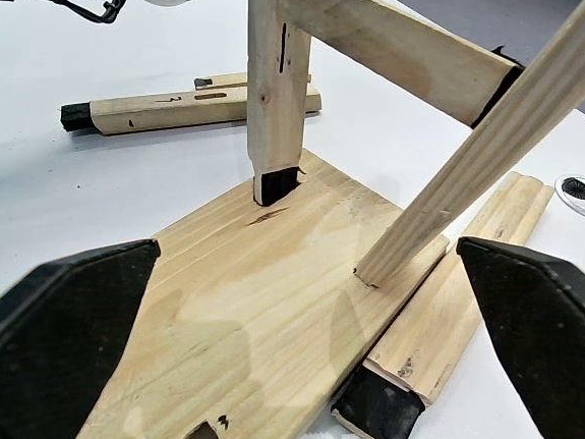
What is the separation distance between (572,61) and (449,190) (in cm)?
5.4

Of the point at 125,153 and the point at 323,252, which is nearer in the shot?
the point at 323,252

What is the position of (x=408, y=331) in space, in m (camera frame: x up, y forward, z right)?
(-0.061, 0.164, 0.063)

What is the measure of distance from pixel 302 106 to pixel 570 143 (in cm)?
30.9

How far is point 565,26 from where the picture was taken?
0.268ft

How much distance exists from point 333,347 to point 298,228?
0.084 m

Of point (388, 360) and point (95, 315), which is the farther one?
point (388, 360)

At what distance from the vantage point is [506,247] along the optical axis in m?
0.079

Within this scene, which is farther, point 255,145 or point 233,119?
point 233,119

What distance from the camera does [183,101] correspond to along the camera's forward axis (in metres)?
0.315

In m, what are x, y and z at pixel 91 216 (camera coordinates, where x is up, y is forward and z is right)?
(0.002, 0.243, -0.154)

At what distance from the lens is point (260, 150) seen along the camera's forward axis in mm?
214

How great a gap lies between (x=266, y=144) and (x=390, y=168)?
0.445 feet

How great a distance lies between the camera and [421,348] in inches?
6.22

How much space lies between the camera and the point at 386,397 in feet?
0.487

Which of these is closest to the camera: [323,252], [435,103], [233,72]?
[435,103]

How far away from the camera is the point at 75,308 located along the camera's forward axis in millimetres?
67

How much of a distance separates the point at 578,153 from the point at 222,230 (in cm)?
36.4

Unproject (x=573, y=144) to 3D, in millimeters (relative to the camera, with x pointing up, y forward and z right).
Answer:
(80, 319, 297)

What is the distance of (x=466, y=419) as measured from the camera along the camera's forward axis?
157mm

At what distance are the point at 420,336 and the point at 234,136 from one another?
0.803ft

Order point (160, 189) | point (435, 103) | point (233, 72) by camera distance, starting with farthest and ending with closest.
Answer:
point (233, 72) > point (160, 189) > point (435, 103)

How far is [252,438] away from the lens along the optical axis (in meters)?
0.135
